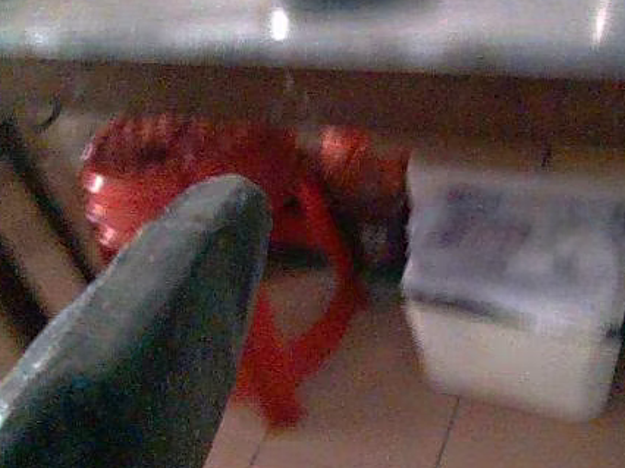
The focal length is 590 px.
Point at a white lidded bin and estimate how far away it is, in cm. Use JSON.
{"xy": [517, 288], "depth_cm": 81.4}
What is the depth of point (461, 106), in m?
0.39
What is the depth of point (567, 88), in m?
0.36
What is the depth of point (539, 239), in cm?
87.3
